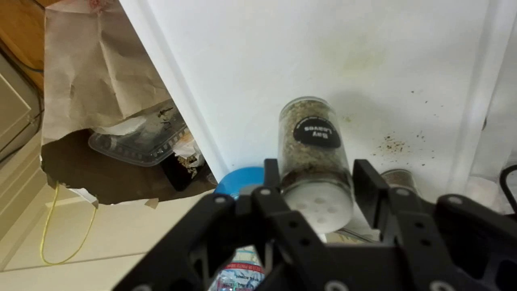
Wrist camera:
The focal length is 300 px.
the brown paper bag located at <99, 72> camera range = 18 in.
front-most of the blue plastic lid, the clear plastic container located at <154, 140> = The blue plastic lid.
